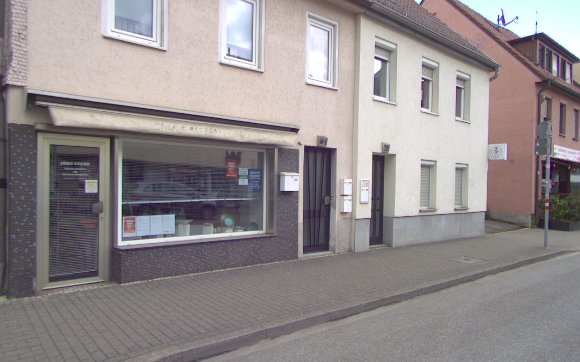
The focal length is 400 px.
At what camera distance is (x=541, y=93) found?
16606 mm

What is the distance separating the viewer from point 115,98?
5.35 meters

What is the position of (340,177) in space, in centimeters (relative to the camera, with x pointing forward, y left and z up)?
(869, -107, 7)

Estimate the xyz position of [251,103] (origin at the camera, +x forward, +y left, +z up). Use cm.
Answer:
(704, 69, 131)

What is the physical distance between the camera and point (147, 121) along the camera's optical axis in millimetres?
5476

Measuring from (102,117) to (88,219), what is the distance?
144cm

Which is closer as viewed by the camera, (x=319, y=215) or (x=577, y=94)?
(x=319, y=215)

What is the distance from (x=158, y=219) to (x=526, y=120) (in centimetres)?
1562

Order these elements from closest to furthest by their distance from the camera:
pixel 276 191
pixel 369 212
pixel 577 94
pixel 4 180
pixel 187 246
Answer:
pixel 4 180
pixel 187 246
pixel 276 191
pixel 369 212
pixel 577 94

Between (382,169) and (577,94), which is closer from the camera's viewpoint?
(382,169)

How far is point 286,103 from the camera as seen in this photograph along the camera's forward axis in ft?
25.0

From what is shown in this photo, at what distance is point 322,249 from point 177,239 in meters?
3.34

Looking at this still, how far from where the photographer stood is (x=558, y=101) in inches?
708

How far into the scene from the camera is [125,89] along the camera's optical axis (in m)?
5.49

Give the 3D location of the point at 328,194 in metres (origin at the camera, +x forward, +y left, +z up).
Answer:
(8.58, -0.81, -0.28)

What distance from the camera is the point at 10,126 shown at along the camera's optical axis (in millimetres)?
4556

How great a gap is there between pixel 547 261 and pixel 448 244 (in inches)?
79.5

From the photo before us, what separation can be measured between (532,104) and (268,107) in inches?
529

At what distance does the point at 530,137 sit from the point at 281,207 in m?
13.2

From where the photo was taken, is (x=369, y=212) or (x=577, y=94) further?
(x=577, y=94)

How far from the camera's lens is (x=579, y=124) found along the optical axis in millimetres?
20471

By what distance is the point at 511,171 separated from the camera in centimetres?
1694

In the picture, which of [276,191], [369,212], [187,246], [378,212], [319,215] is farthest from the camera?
[378,212]
